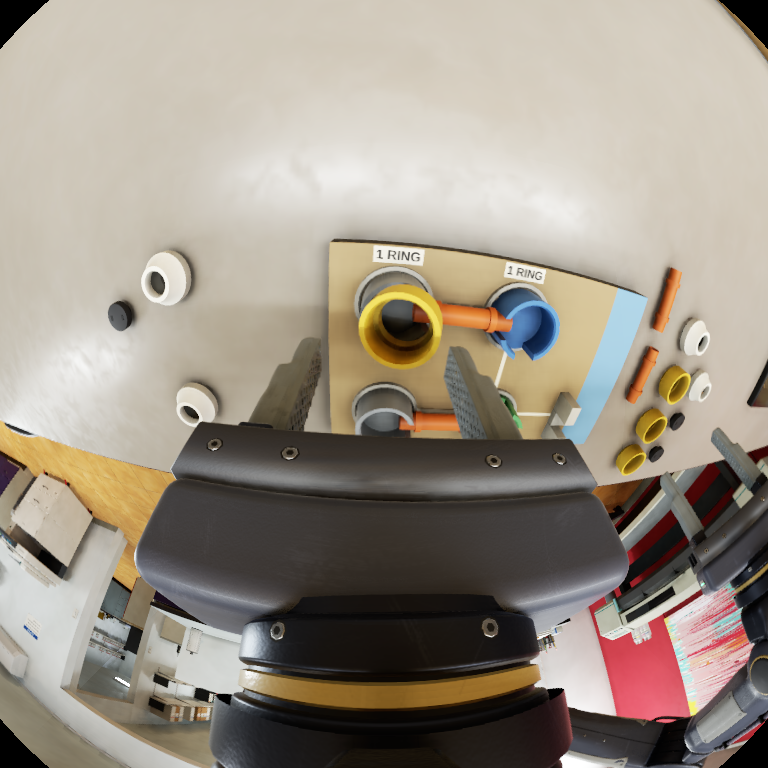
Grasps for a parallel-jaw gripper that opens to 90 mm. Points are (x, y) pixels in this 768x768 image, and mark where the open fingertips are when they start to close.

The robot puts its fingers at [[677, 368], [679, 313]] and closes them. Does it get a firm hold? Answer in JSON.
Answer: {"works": false, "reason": "slips"}

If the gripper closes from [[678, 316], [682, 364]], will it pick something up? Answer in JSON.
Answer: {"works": false, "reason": "slips"}

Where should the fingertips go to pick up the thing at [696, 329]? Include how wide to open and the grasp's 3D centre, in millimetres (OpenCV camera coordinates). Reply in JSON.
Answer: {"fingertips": [[678, 357], [700, 310]], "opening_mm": 70, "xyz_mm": [392, -64, 250]}

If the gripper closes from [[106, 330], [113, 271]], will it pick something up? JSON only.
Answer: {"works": false, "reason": "misses"}

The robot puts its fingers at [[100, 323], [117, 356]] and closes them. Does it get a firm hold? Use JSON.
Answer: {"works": false, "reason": "misses"}

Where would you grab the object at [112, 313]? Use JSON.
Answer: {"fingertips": [[114, 291], [134, 334]]}

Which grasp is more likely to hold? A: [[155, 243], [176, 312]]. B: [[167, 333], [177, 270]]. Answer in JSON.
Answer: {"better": "A", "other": "finger_hits_object"}

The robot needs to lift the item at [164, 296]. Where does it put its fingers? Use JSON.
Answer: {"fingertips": [[160, 240], [185, 309]]}

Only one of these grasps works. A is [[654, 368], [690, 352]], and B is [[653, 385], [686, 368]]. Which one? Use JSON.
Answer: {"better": "B", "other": "slips"}

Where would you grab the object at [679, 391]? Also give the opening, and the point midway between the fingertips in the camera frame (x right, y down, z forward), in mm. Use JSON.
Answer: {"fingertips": [[655, 400], [683, 360]], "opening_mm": 71, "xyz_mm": [390, -4, 290]}

